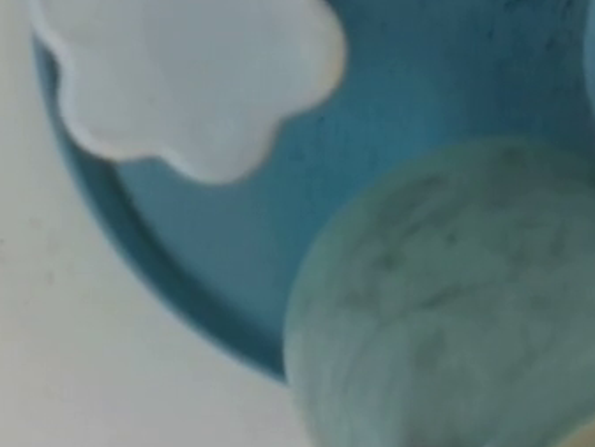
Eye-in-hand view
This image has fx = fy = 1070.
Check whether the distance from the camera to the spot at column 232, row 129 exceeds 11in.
no

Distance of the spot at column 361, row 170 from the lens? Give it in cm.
26.1cm from the camera.

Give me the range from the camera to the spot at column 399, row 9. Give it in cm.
The depth is 25.5cm.

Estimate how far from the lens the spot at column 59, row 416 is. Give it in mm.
Maybe 269mm.

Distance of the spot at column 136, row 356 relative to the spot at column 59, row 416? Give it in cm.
Roughly 2.5cm in a straight line.

